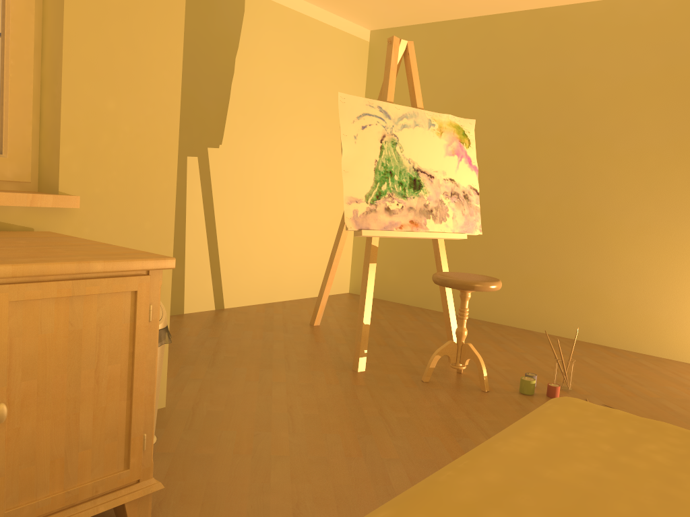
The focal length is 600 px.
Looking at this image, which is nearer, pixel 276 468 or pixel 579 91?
pixel 276 468

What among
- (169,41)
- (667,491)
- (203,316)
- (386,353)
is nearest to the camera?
(667,491)

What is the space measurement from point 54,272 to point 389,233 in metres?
2.10

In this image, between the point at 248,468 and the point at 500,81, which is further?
the point at 500,81

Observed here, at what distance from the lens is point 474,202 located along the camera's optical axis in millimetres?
3654

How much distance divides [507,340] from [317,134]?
2275 mm

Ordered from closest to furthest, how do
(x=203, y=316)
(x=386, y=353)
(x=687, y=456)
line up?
(x=687, y=456)
(x=386, y=353)
(x=203, y=316)

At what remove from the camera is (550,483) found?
1.08 meters

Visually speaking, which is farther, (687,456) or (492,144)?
(492,144)

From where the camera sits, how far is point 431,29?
4996mm

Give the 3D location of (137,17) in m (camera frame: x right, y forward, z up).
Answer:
(-0.73, 2.12, 0.85)

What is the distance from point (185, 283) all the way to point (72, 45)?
237cm

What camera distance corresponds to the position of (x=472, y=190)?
12.0 feet

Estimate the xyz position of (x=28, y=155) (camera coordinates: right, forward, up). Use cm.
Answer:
(-106, 201, 35)

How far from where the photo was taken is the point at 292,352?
3400mm

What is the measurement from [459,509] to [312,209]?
4.22m

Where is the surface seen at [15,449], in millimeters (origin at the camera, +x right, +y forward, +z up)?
(-712, 1291, -413)

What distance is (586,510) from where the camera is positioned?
3.25 ft

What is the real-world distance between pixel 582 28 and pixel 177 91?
320cm

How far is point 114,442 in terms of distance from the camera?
1.48 m

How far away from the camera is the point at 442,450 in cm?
222

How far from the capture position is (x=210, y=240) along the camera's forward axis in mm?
4267

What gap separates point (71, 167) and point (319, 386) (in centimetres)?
147
